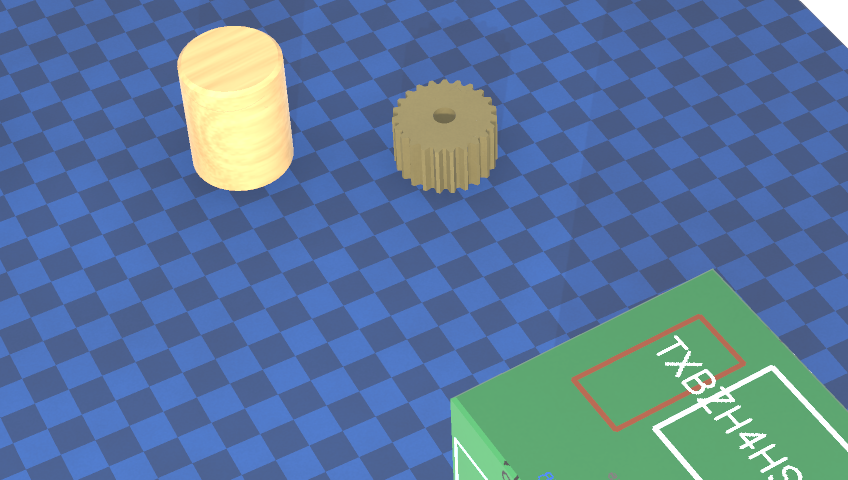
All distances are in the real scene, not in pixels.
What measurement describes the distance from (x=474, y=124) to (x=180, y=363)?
13.1cm

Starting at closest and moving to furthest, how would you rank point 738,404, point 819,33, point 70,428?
point 738,404 → point 70,428 → point 819,33

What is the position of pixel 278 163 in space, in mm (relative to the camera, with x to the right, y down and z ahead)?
(-50, -26, 715)

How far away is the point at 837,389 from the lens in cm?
65.0

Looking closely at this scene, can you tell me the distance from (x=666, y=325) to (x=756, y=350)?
0.018 meters

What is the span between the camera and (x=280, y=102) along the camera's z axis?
2.293 ft

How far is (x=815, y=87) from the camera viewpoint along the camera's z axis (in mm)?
743

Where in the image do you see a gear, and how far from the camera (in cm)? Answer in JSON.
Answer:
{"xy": [445, 136], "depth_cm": 70.4}

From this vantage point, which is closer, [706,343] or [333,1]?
[706,343]

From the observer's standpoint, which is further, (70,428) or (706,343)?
(70,428)

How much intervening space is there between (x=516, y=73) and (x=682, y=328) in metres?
0.365

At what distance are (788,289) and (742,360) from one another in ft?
0.965

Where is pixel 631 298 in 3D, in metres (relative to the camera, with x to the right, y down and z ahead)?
(0.068, 0.019, 0.678)

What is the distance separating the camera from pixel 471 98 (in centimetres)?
71.6

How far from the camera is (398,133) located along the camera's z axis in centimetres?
70.8

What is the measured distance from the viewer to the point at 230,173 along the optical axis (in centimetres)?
70.9

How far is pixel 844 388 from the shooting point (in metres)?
0.650

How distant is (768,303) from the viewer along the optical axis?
0.675 metres
